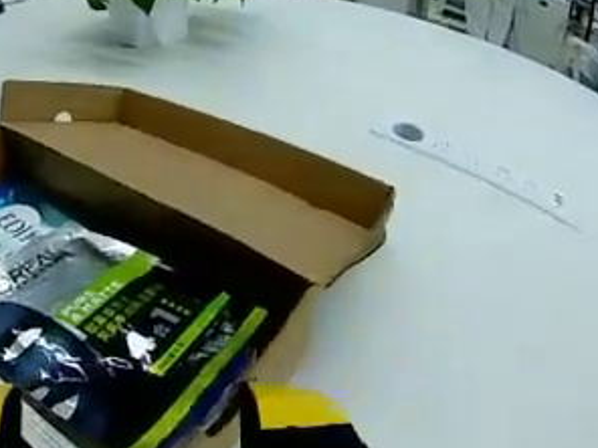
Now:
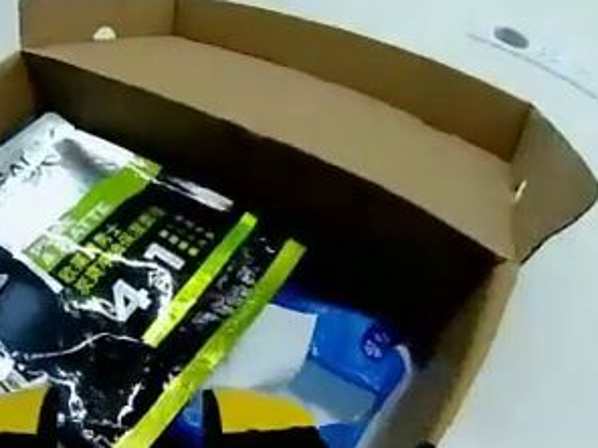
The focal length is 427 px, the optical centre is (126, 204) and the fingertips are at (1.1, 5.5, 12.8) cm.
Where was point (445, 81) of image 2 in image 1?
[327, 172]
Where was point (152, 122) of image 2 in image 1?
[92, 190]
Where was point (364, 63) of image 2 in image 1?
[265, 156]
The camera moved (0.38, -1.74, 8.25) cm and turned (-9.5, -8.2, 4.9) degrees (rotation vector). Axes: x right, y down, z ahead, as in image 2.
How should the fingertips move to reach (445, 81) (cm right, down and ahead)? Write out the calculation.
In image 1: (327, 172)
Lens distortion: too large to triangulate
Depth by eye ≈ 19.8 cm
Right of the camera ≈ 19.4 cm
Down from the camera ≈ -7.5 cm
From the fingertips = (right, down, depth) - fingertips = (19.4, -7.5, 19.8) - (1.1, 5.5, 12.8) = (18.3, -13.0, 7.0) cm
If I closed now, would that point be between the fingertips? no
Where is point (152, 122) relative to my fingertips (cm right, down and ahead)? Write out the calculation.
In image 1: (92, 190)
Lens distortion: small
With the camera's turn undone = (92, 190) rotated by (9.5, 8.2, -4.9) degrees = (149, 119)
Disparity in x = 149 - 152 = -3 px, too small to triangulate
Depth by eye ≈ 20.4 cm
Right of the camera = (x - centre x) · depth / focal length = (152 - 126) · 20.4 / 427 = 1.2 cm
Down from the camera = (y - centre y) · depth / focal length = (122 - 204) · 20.4 / 427 = -3.9 cm
From the fingertips = (right, down, depth) - fingertips = (1.2, -3.9, 20.4) - (1.1, 5.5, 12.8) = (0.1, -9.4, 7.6) cm
If I closed now, would that point be between the fingertips? no
